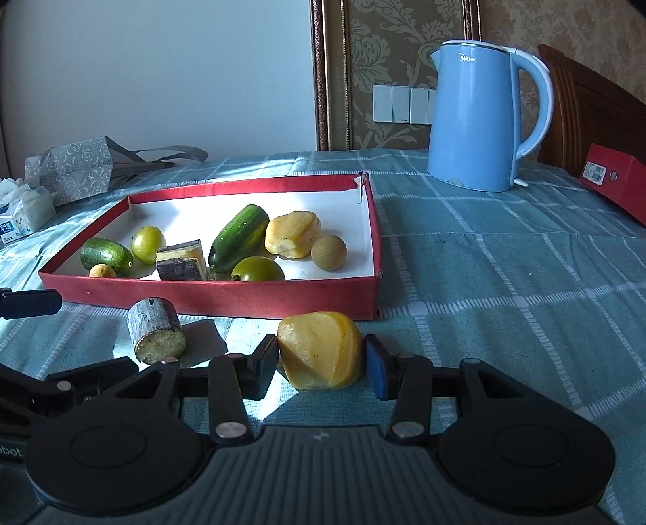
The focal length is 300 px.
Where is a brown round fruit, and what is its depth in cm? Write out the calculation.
Position in the image: (329, 253)
Edge pixels: (316, 266), (342, 240)
Size in pixels = sqrt((342 - 316)^2 + (266 - 240)^2) = 37 px
True size ≈ 2.7 cm
Distance from the camera = focal length * true size / size in pixels = 300 * 2.7 / 37 = 21.9 cm
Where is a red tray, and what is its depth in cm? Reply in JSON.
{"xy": [226, 297], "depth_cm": 18.3}
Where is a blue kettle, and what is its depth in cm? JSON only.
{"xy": [480, 117], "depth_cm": 35.4}
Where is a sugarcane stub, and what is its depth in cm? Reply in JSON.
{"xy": [155, 335], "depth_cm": 14.7}
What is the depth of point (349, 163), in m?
0.520
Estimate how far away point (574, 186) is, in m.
0.454
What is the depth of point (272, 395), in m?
0.146
